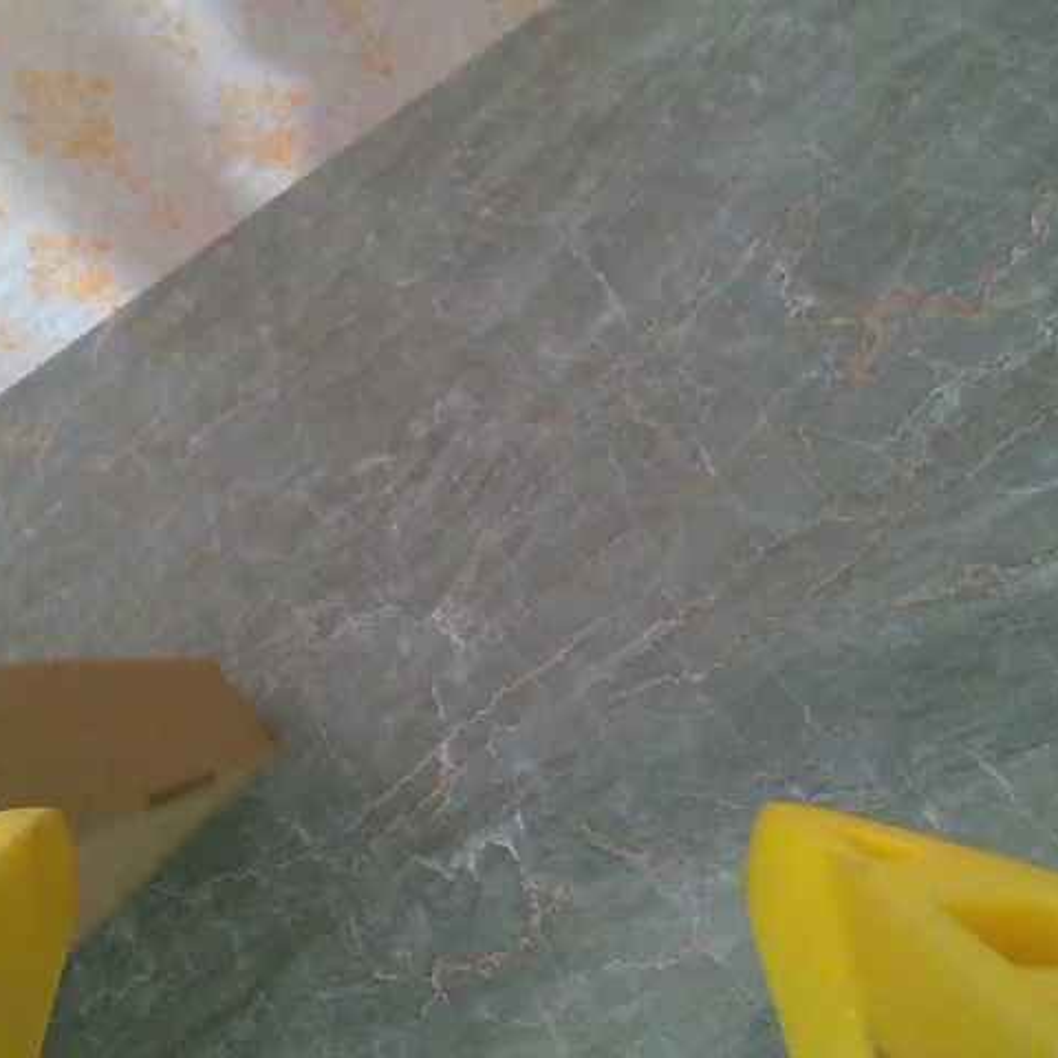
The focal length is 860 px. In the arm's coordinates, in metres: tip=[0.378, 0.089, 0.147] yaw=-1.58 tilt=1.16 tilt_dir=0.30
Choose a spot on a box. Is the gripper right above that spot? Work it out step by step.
Box: at (139, 748)
Going straight down, the gripper lands at: (758, 977)
Error right in the picture ~ -0.118 m
Error up in the picture ~ 0.052 m
Picture right, in the arm's axes = (cos(yaw), sin(yaw)) = (cos(-1.58), sin(-1.58)) = (-0.009, -1.000)
Picture up, in the arm's axes = (-sin(yaw), cos(yaw)) = (1.000, -0.009)
Move = error right * picture right + error up * picture up = -0.118 * (-0.009, -1.000) + 0.052 * (1.000, -0.009) = (0.053, 0.118) m
Goal = tip + move = (0.378, 0.089) + (0.053, 0.118) = (0.431, 0.207) m
Distance to move = sqrt(0.053**2 + 0.118**2) = 0.129 m
Lined up (within 0.02 m)? 0.129 >= 0.02, so no
